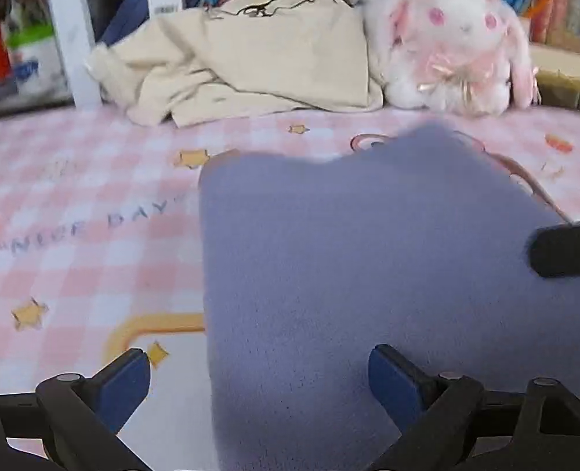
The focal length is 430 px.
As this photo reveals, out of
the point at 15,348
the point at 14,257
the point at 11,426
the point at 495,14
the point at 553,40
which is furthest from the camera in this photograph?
the point at 553,40

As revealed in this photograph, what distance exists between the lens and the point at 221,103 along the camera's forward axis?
1.381ft

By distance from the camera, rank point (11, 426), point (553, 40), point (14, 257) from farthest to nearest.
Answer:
point (553, 40), point (14, 257), point (11, 426)

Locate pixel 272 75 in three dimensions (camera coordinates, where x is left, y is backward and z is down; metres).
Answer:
(0.016, -0.431, -0.167)

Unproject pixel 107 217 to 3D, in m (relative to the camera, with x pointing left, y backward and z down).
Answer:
(0.136, -0.304, -0.014)

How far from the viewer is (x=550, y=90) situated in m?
0.495

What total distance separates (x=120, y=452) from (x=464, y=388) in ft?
0.247

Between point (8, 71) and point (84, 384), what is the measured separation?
560 millimetres

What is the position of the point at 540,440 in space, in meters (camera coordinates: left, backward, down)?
(-0.047, -0.064, 0.037)

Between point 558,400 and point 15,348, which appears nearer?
point 558,400

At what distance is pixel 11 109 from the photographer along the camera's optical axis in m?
0.501

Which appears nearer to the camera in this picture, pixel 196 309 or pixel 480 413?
pixel 480 413

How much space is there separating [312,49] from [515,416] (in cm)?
42.8

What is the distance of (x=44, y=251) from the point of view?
273mm

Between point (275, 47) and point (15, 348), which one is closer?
point (15, 348)

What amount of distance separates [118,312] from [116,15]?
438 millimetres

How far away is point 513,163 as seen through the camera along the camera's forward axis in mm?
367

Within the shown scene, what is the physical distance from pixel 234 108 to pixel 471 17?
0.862 feet

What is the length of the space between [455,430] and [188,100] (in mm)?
413

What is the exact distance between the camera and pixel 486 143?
39.7 centimetres

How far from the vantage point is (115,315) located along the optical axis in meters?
0.232

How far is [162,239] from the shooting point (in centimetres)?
28.3

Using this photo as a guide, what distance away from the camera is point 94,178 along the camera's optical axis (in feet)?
1.132
